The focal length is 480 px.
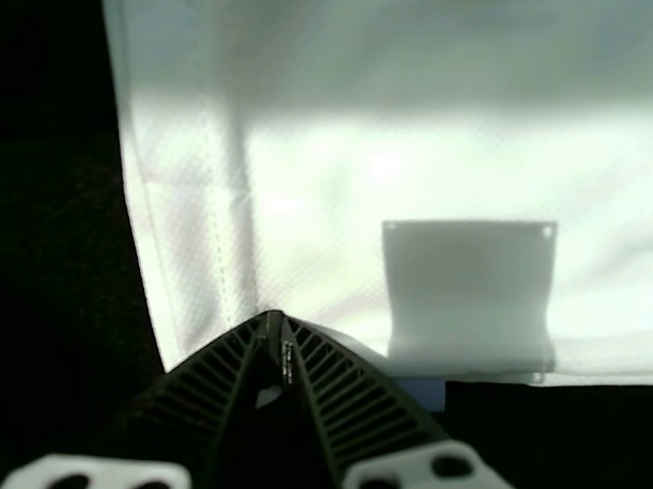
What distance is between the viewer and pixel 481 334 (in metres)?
0.131

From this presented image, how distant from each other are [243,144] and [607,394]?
11.8cm

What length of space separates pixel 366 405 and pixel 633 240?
0.080 meters

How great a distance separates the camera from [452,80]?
4.46 inches

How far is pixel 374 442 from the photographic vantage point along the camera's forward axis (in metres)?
0.085

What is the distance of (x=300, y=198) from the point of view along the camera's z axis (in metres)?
0.121

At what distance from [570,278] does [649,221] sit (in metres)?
0.022

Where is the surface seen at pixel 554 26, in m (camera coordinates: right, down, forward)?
(0.051, -0.049, 0.110)

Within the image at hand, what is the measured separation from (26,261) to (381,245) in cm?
9.5

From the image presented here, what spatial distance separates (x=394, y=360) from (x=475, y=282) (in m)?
0.030

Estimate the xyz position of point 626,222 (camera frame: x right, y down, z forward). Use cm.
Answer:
(7.3, -0.5, 12.1)

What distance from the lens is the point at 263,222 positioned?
0.400 feet

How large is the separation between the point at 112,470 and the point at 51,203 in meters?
0.079

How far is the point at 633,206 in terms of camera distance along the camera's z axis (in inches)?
4.71

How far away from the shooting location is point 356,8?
10.8 centimetres

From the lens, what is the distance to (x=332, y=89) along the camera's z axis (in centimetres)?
11.3

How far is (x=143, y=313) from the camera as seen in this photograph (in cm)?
13.5

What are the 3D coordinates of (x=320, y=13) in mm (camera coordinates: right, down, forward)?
(-1, -51, 108)

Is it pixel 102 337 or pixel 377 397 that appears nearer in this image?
pixel 377 397
